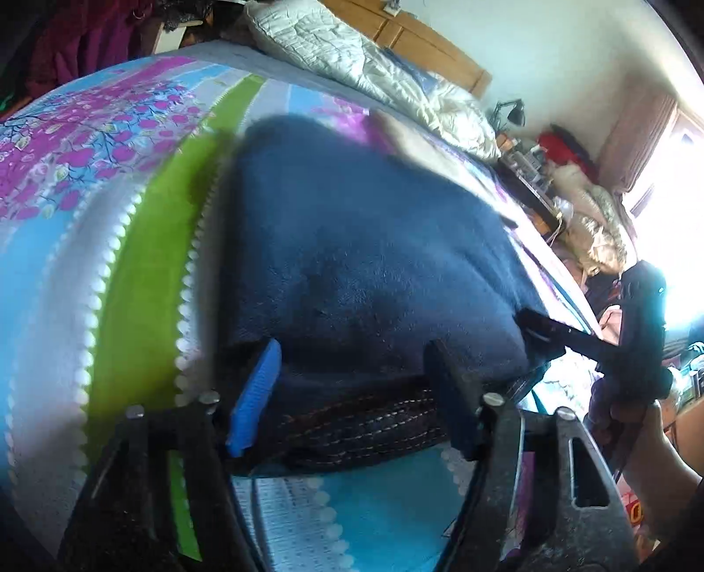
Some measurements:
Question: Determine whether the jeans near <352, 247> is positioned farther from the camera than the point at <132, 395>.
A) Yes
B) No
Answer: A

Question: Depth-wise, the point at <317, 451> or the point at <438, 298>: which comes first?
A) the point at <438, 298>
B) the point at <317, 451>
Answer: B

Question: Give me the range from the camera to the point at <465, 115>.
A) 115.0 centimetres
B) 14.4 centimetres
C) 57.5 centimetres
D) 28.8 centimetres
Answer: A

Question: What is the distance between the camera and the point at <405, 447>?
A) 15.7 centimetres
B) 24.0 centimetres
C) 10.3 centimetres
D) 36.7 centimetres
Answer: C

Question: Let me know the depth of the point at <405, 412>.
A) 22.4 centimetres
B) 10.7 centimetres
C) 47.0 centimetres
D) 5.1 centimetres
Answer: B

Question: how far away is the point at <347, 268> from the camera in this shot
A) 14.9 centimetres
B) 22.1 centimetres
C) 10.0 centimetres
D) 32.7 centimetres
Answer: A

